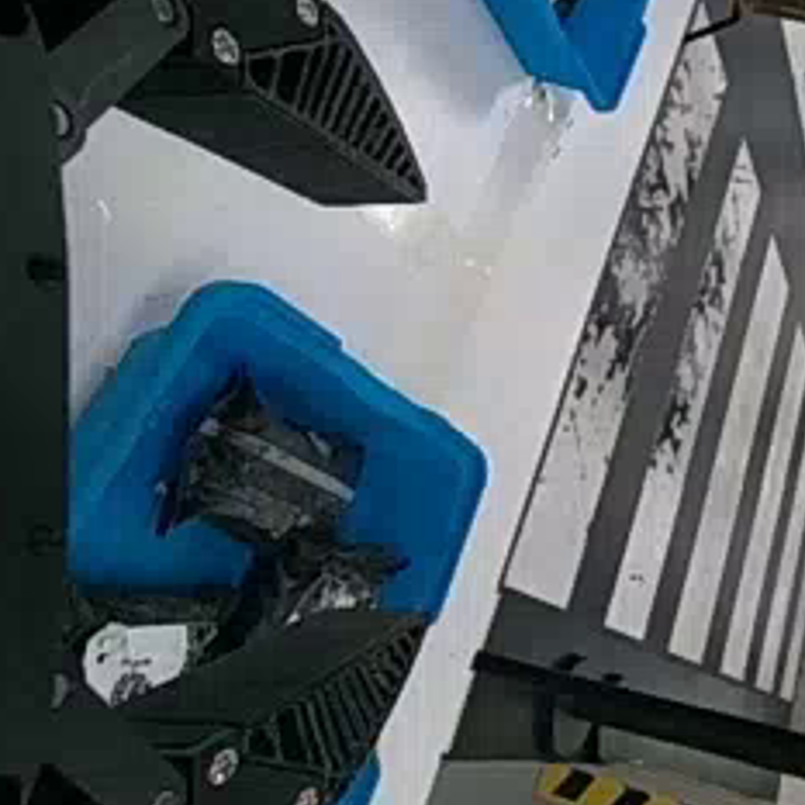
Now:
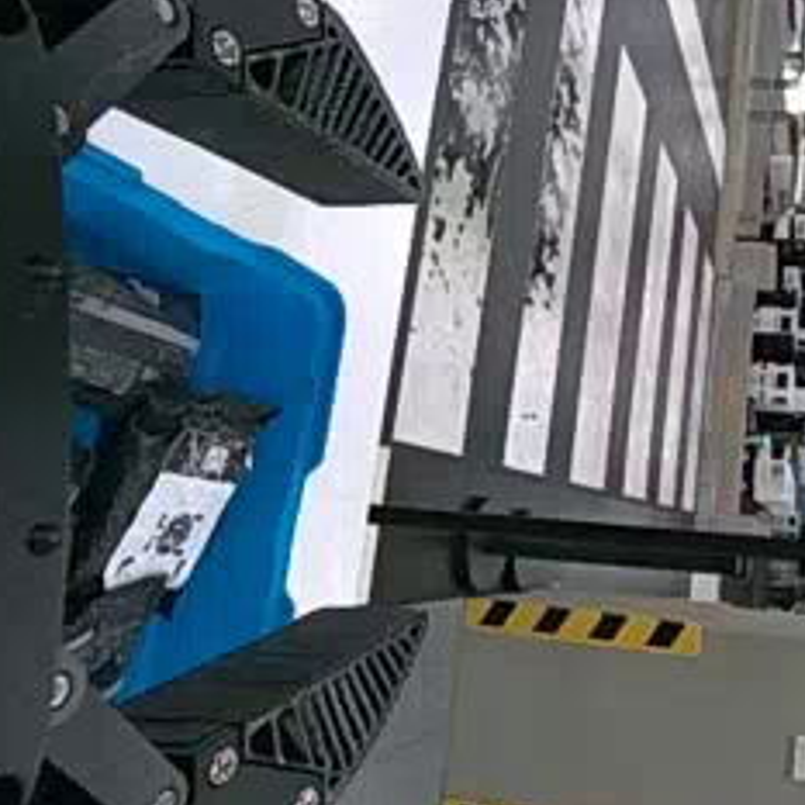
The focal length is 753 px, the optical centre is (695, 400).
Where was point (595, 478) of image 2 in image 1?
[694, 650]
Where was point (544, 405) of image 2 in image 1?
[653, 569]
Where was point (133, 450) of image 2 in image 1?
[273, 591]
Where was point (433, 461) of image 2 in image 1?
[539, 612]
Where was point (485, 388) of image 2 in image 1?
[599, 545]
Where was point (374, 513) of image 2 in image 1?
[475, 660]
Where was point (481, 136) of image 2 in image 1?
[632, 308]
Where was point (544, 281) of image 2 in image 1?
[670, 446]
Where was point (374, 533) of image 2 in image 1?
[470, 680]
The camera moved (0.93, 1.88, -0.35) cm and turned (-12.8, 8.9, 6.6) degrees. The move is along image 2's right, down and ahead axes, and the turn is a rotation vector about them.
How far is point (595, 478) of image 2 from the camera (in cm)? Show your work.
Same point in image 1: (694, 650)
Lens distortion: small
Without the rotation = (694, 650) rotated by (12.8, -8.9, -6.6) degrees = (597, 480)
Shift in x = 597 - 595 = 2 px, too small to triangulate
Depth ≈ 380.7 cm
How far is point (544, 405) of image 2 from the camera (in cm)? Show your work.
Same point in image 1: (653, 569)
Lens distortion: small
Without the rotation = (653, 569) rotated by (12.8, -8.9, -6.6) degrees = (546, 410)
Shift in y = 410 - 405 = 5 px, too small to triangulate
Depth ≈ 307.1 cm
